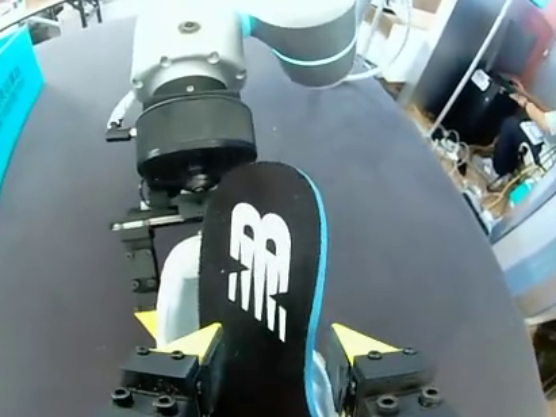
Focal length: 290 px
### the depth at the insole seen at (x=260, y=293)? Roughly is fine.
~104 mm.

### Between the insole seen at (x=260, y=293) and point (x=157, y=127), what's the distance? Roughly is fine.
~91 mm.

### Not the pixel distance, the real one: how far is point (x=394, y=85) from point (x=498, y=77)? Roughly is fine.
~779 mm.

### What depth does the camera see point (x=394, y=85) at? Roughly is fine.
~1799 mm.

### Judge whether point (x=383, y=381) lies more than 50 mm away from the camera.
Yes.

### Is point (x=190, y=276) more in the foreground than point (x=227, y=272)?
No.

